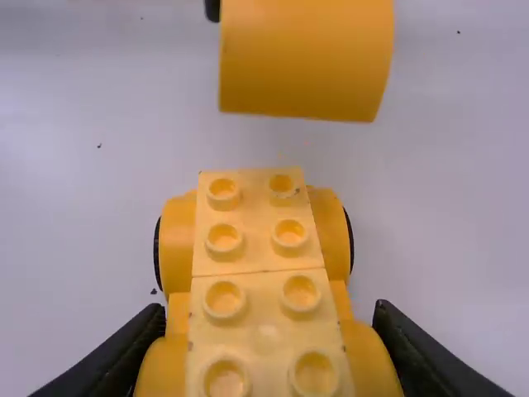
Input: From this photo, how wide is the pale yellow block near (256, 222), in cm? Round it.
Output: 3 cm
